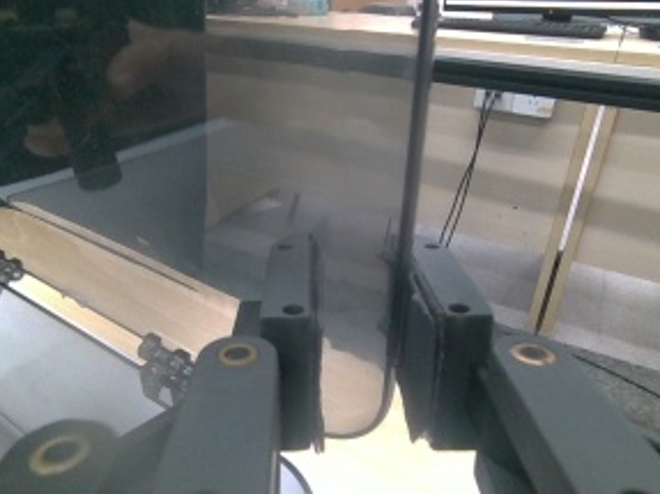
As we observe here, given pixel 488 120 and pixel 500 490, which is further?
pixel 488 120

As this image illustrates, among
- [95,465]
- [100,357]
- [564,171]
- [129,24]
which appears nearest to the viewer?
[95,465]

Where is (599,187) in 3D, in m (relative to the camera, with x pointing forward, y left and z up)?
(1.158, -0.612, 0.137)

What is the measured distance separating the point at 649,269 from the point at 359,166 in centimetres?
132.6

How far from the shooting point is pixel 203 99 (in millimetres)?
109

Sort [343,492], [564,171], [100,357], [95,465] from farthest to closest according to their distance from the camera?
[564,171] → [343,492] → [100,357] → [95,465]

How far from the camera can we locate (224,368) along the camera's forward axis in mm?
65

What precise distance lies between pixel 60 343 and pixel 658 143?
121.2cm

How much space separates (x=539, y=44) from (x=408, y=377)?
1.14 meters

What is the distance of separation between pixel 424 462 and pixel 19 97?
23.4cm

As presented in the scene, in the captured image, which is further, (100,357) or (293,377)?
(100,357)

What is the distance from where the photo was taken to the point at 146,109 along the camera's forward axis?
0.13 meters

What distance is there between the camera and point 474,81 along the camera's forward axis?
2.760 feet

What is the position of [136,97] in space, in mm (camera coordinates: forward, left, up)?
(127, 50, 39)

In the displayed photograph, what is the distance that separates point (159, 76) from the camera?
0.12 m

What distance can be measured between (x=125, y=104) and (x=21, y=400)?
0.530 feet

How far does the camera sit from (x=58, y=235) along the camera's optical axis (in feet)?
0.58

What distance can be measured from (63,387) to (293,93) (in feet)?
0.51

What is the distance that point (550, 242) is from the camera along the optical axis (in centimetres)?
125.9

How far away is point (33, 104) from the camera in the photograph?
0.535 feet

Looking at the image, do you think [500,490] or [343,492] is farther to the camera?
[343,492]

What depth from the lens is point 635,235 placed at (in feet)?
3.83

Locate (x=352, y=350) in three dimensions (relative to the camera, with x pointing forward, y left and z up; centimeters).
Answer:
(9.7, -0.4, -2.0)
